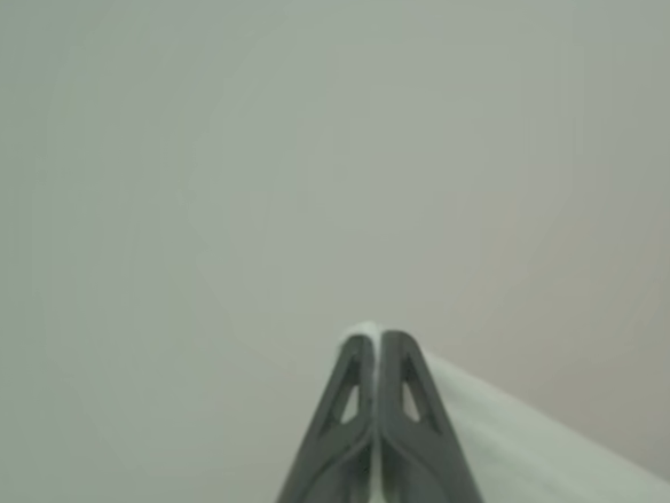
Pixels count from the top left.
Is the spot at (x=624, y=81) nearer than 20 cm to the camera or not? No.
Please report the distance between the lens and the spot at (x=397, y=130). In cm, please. 40.9 cm.
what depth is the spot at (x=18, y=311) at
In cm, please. 35.6 cm.
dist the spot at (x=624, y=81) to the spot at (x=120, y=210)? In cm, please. 39.0 cm.
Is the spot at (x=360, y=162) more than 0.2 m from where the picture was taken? Yes.
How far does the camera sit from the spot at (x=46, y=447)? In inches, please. 13.9 in.
